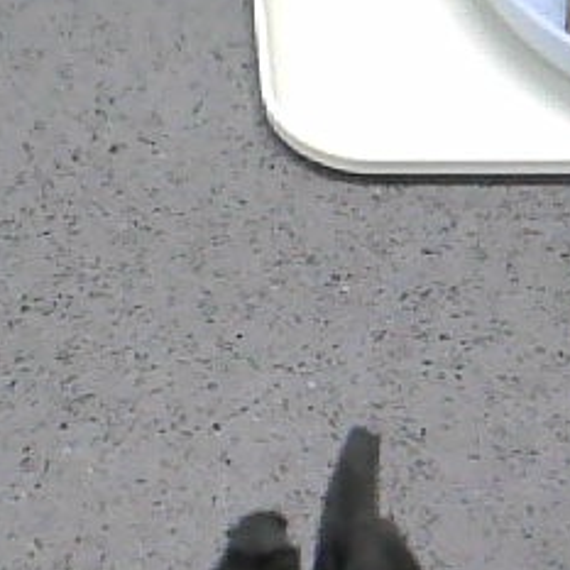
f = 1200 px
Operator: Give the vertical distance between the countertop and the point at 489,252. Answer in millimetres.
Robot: 0 mm.
